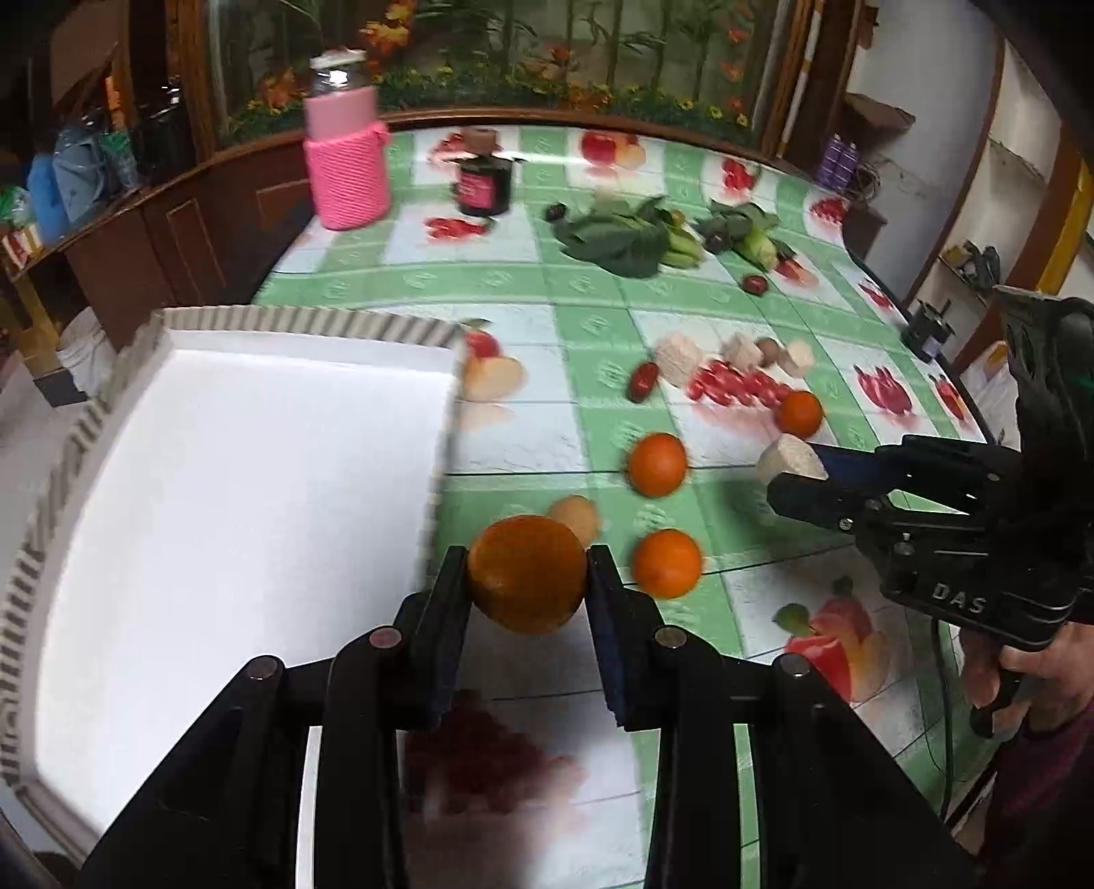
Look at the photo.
Q1. I'd like to know the width of the orange. Report lengths in centimeters.
A1. Approximately 3.0 centimetres.

Q2. From this vantage point, how far off is the orange? Report lengths in centimeters.
A2. Approximately 10.1 centimetres.

